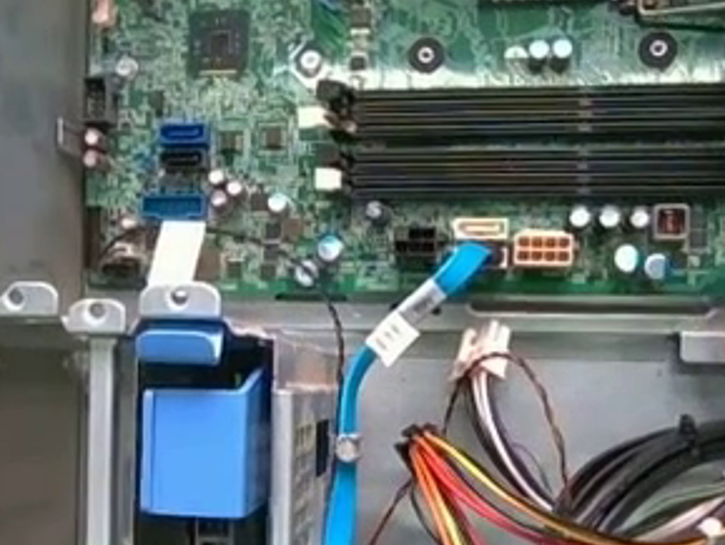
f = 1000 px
> how far away is the point at x=560, y=433 from the camera in this shot
[centimetres]
Around 34 centimetres.
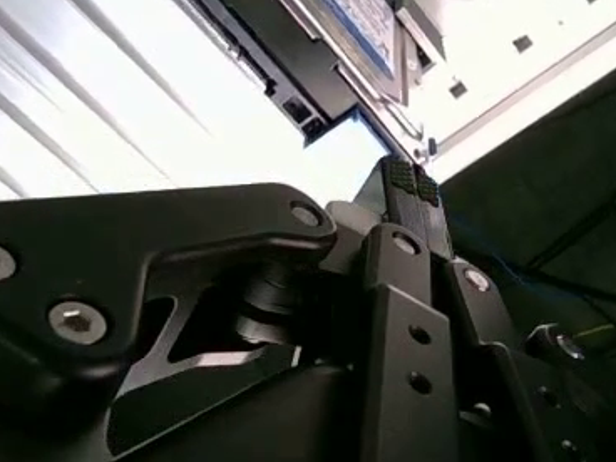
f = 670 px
> how far away is the point at x=598, y=169 from the camera in this shot
[centimetres]
Around 124 centimetres.
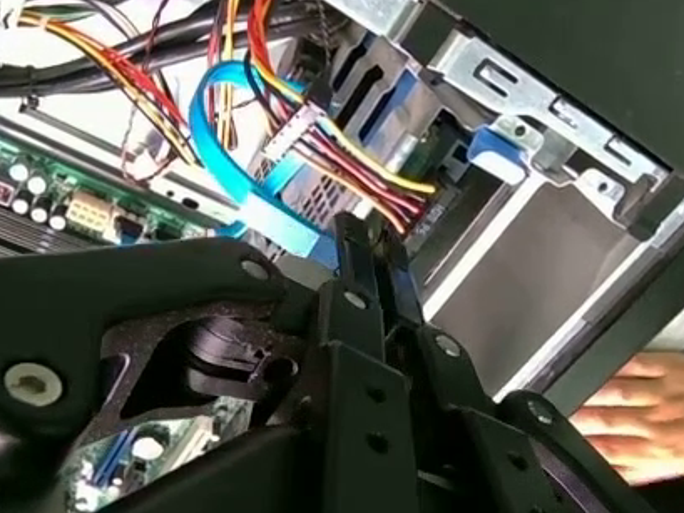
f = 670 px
> how far away is the point at x=51, y=473 from the camera in this shot
[centimetres]
Around 7 centimetres.
